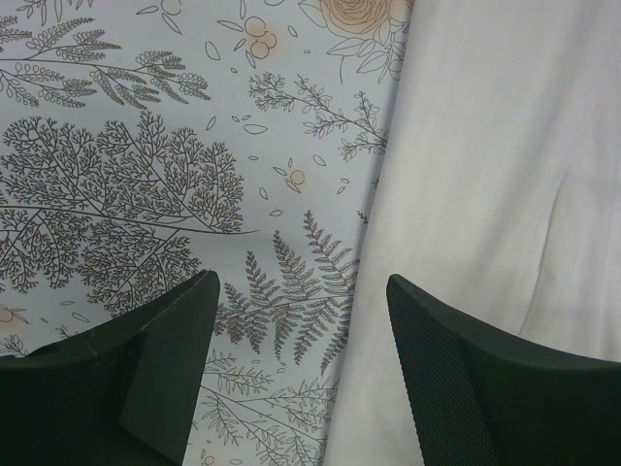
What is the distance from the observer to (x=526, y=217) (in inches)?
9.26

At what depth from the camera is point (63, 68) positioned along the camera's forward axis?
160 mm

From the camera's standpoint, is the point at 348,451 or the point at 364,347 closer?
the point at 364,347

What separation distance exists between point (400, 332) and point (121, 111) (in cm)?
15.0

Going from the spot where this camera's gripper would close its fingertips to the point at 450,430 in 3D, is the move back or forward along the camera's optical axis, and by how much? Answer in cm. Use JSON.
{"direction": "back", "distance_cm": 6.5}

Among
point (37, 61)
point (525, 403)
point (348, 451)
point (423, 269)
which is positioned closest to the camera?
point (525, 403)

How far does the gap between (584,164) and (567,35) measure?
0.077 meters

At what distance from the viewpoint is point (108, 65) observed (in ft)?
0.536

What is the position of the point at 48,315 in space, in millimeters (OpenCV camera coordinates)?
(-126, 39, 186)

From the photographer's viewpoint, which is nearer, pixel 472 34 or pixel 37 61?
pixel 37 61

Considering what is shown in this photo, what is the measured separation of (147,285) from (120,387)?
12.7 centimetres

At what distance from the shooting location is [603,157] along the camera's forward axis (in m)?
0.236

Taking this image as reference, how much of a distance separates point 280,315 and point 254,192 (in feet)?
0.233

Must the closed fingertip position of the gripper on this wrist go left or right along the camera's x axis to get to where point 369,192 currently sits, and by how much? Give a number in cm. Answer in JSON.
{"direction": "right", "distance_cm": 3.7}

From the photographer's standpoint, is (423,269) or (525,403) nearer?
(525,403)

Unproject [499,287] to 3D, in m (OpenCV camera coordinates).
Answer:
(0.128, 0.033, 0.246)

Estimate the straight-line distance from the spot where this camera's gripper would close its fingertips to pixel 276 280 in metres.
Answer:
0.061

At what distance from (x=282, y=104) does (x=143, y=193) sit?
80 mm

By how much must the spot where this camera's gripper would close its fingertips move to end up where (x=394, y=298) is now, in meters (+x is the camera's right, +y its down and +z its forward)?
(0.034, 0.004, -0.014)

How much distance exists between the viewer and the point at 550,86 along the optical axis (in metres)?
0.214

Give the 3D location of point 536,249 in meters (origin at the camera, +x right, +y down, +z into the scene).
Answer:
(0.151, 0.009, 0.244)

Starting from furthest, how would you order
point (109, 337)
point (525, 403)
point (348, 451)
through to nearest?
point (348, 451), point (109, 337), point (525, 403)

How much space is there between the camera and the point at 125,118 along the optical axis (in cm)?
17.1

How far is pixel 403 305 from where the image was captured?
0.404 ft

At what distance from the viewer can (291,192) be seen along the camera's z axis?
0.197 m

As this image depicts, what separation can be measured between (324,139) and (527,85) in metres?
0.121

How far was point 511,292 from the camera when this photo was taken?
0.249 meters
